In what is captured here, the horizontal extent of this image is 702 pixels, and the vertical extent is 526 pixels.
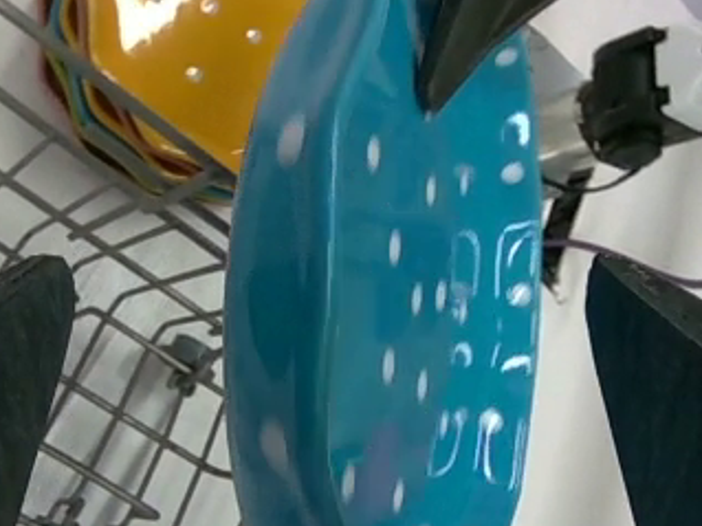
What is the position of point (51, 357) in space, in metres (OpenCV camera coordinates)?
(-0.049, 0.015, 0.145)

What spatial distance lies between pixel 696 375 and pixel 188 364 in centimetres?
42.7

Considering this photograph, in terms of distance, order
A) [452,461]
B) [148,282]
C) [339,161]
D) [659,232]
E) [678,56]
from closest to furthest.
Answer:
[339,161]
[452,461]
[148,282]
[678,56]
[659,232]

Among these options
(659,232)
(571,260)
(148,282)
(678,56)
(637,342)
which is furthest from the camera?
(659,232)

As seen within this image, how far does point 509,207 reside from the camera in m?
0.264

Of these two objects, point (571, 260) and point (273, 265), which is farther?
point (571, 260)

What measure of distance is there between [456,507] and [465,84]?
118mm

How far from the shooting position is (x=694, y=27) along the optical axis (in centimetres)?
55.6

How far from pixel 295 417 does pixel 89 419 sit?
352 millimetres

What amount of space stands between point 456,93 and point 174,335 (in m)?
0.318

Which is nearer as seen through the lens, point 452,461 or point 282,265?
point 282,265

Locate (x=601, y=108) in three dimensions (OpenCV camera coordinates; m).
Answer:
(0.179, -0.110, 0.604)

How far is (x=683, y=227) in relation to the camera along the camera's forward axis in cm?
83.8

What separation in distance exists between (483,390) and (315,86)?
0.421ft

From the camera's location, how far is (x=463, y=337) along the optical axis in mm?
258

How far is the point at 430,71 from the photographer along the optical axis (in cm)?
21.5

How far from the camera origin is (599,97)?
0.608 metres

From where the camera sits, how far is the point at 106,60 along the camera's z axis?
1.374 ft

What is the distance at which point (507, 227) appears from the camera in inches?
10.42

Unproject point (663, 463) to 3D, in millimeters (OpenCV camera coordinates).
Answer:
(42, 26, 116)

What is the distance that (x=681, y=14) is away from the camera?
2.945ft

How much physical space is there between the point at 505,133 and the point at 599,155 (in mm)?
385

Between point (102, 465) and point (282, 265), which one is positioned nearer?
point (282, 265)
